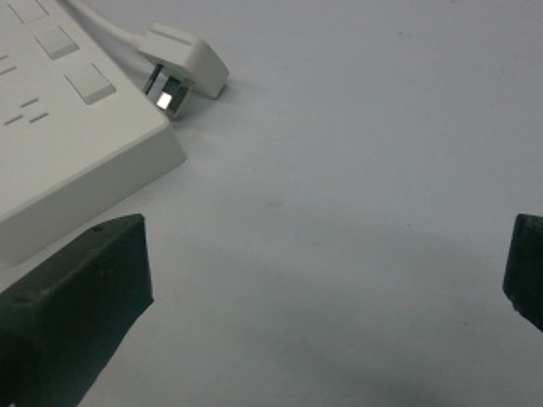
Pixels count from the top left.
Q1. Need depth of the plug from the camera. (in cm)
A1. approximately 17.1 cm

Q2. Quick one: depth of the spot at <296, 241> in cm?
A2. approximately 15.1 cm

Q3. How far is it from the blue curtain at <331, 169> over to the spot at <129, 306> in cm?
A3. not found

